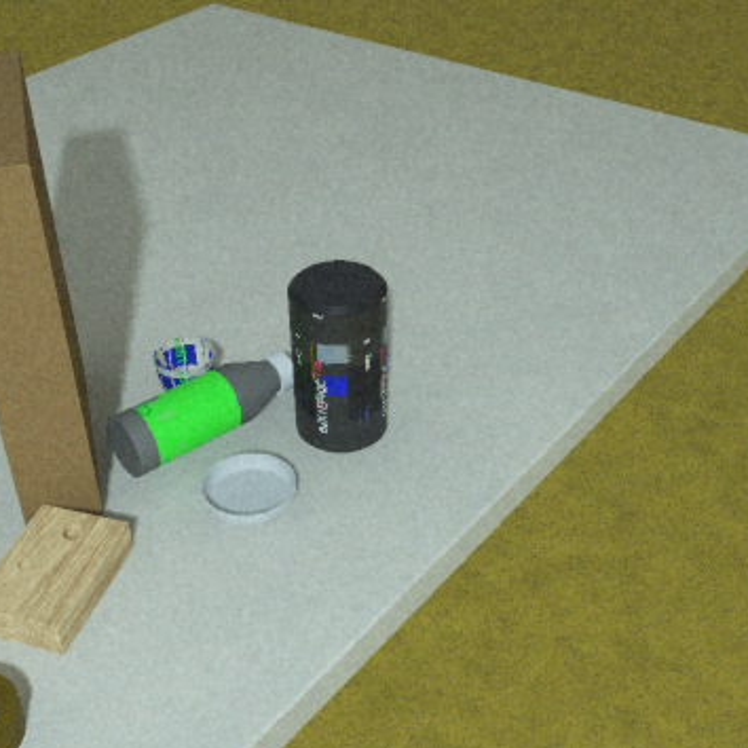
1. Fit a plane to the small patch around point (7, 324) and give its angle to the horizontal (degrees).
90 degrees
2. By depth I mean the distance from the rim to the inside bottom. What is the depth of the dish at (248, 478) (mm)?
11 mm
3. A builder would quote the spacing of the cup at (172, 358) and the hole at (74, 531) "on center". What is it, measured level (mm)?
184 mm
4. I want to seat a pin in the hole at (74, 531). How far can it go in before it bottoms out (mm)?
7 mm
